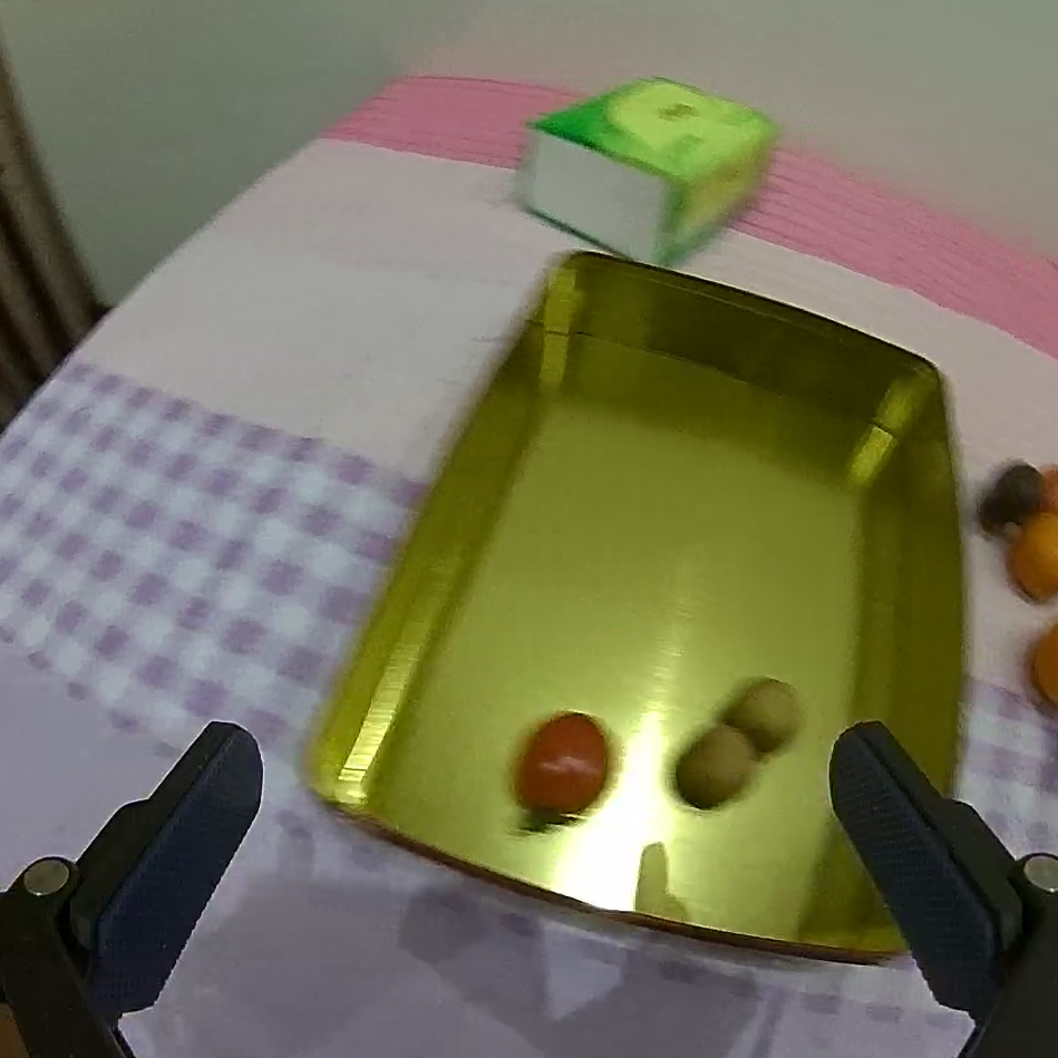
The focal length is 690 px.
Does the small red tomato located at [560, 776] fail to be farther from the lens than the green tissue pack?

Yes

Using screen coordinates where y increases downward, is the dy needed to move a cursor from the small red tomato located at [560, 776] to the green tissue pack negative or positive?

Negative

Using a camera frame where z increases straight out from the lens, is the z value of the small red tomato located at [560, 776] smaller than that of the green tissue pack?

Yes

